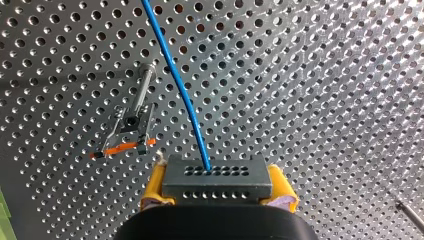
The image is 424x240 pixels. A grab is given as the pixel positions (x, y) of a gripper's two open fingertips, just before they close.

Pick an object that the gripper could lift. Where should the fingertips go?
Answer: [[71, 117], [183, 143]]

